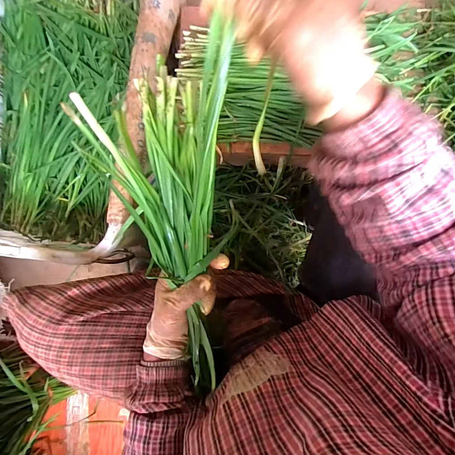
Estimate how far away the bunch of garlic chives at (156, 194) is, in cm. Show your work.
Opposite edges: (70, 93), (214, 388)
Physical size ≈ 37.6 cm
Size in pixels = √((214 - 70)² + (388 - 93)²) = 328 px
Focal length ≈ 290 px
Distance from the camera = focal length × physical size / size in pixels = 290 × 37.6 / 328 = 33.2 cm
